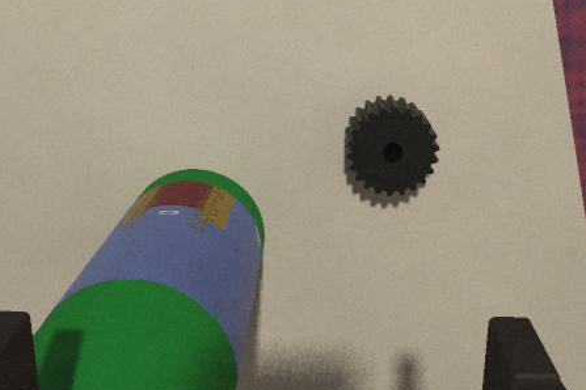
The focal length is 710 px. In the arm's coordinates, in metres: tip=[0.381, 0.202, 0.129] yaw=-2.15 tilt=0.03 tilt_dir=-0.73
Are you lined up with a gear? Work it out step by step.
Gear: at (393, 159)
Going straight down, the gripper lands at: (292, 142)
Offset right in the picture ≈ 0.036 m
Offset up in the picture ≈ 0.000 m
Picture right, in the arm's axes = (cos(yaw), sin(yaw)) = (cos(-2.15), sin(-2.15)) = (-0.547, -0.837)
Picture up, in the arm's axes = (-sin(yaw), cos(yaw)) = (0.837, -0.547)
Move = offset right · picture right + offset up · picture up = 0.036 · (-0.547, -0.837) + 0.000 · (0.837, -0.547) = (-0.020, -0.030) m
New position = tip + move = (0.381, 0.202) + (-0.020, -0.030) = (0.361, 0.172) m
Length of the move = √((-0.020)² + (-0.030)²) = 0.036 m
Lined up (within 0.02 m)? 0.036 ≥ 0.02, so no
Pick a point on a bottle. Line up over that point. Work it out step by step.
Bottle: at (150, 334)
Going straight down, the gripper lands at: (292, 142)
Offset right in the picture ≈ -0.028 m
Offset up in the picture ≈ -0.014 m
Picture right, in the arm's axes = (cos(yaw), sin(yaw)) = (cos(-2.15), sin(-2.15)) = (-0.547, -0.837)
Picture up, in the arm's axes = (-sin(yaw), cos(yaw)) = (0.837, -0.547)
Move = offset right · picture right + offset up · picture up = -0.028 · (-0.547, -0.837) + (-0.014) · (0.837, -0.547) = (0.004, 0.031) m
New position = tip + move = (0.381, 0.202) + (0.004, 0.031) = (0.385, 0.233) m
Length of the move = √(0.004² + 0.031²) = 0.031 m
Lined up before moving (within 0.02 m)? 0.031 ≥ 0.02, so no
